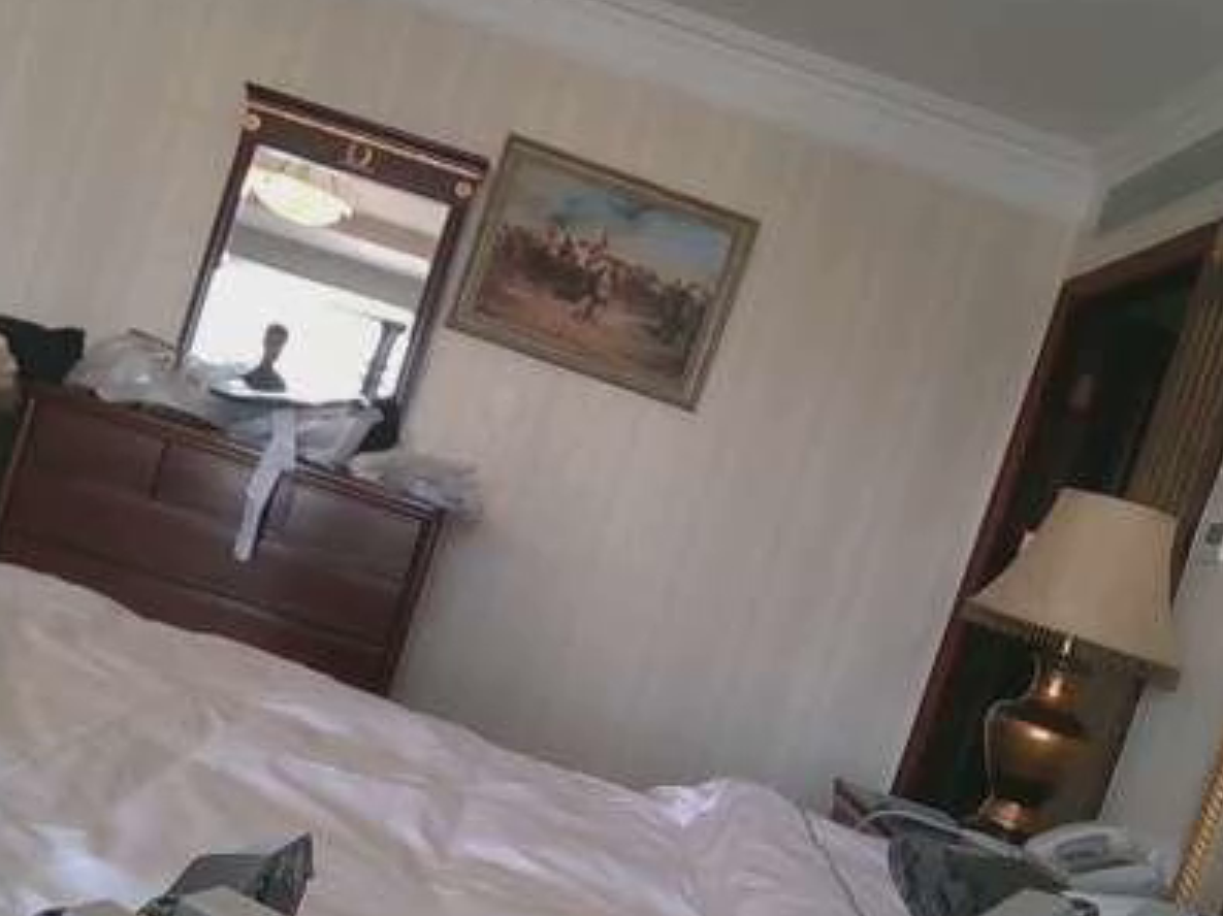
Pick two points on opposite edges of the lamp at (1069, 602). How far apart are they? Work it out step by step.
Physical span ≈ 57.1 cm
Opposite edges: (1069, 490), (1069, 769)
Apparent span = 769 - 490 = 279 px
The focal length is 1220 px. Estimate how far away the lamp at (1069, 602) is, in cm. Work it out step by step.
Distance from the camera = focal length · physical span / apparent span = 1220 · 57.1 / 279 = 249.7 cm
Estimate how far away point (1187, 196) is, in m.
3.108
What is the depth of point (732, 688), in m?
3.837
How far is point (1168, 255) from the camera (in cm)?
312.1
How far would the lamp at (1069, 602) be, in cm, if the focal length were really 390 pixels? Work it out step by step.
Distance from the camera = focal length · physical span / apparent span = 390 · 57.1 / 279 = 79.8 cm
